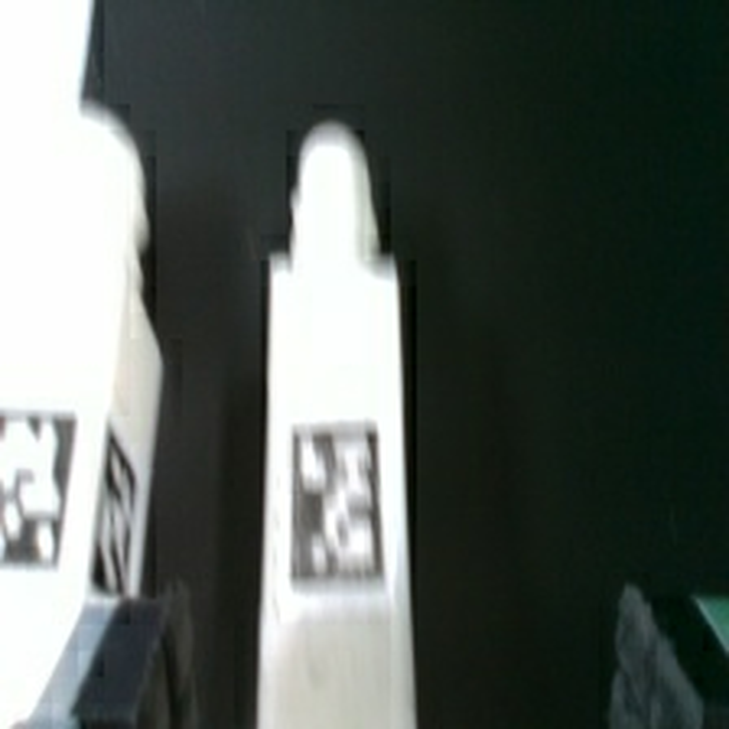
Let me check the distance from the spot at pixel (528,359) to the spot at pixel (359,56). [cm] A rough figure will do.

about 9 cm

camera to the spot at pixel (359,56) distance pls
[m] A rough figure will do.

about 0.19 m

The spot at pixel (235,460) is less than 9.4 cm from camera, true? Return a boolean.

false

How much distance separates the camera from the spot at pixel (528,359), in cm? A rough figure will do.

about 16 cm

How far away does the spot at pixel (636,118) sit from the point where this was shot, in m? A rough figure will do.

about 0.19 m

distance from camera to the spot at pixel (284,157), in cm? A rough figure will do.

about 17 cm

